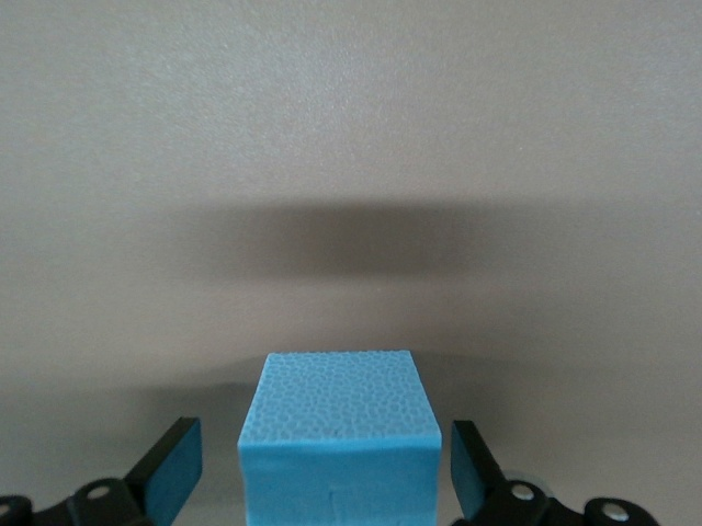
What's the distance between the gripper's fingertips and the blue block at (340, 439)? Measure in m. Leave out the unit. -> 0.04
